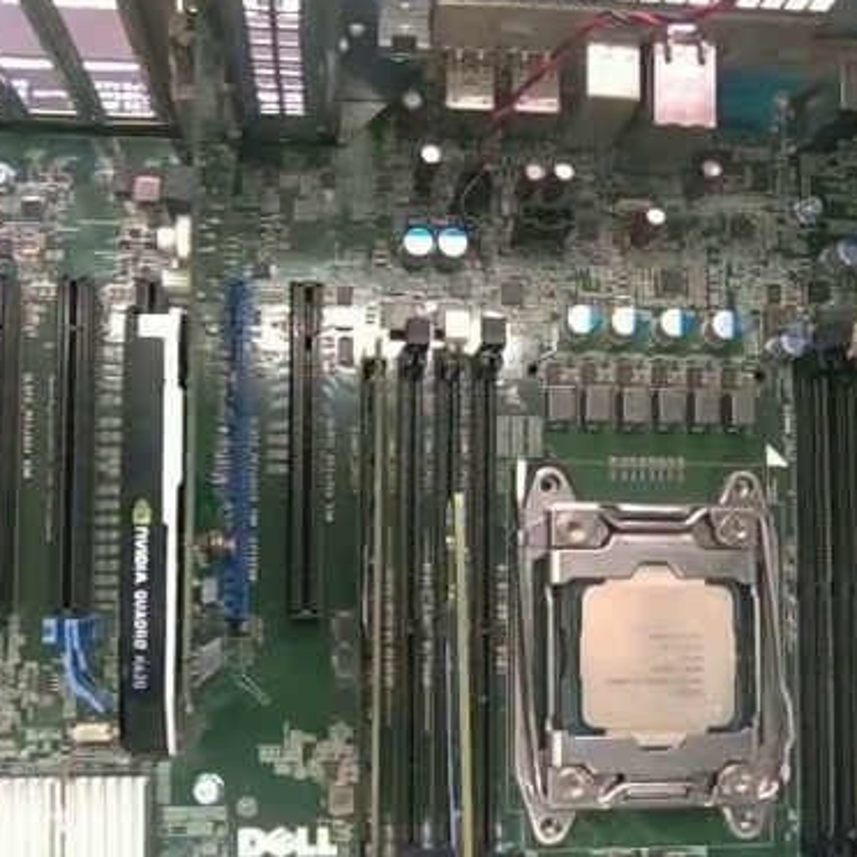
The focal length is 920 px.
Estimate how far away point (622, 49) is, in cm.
23.4
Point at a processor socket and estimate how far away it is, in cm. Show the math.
Position in the image: (652, 654)
Edges: (513, 654), (781, 654)
Size in pixels = 781 − 513 = 268 px
Real size ≈ 7.6 cm
Depth = focal length × real size / size in pixels = 920 × 7.6 / 268 = 26.1 cm
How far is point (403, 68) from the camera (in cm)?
24.3
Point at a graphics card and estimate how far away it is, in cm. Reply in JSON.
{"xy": [151, 527], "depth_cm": 17.8}
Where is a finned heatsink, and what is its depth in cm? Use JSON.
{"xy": [58, 855], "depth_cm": 23.2}
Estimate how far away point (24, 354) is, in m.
0.245
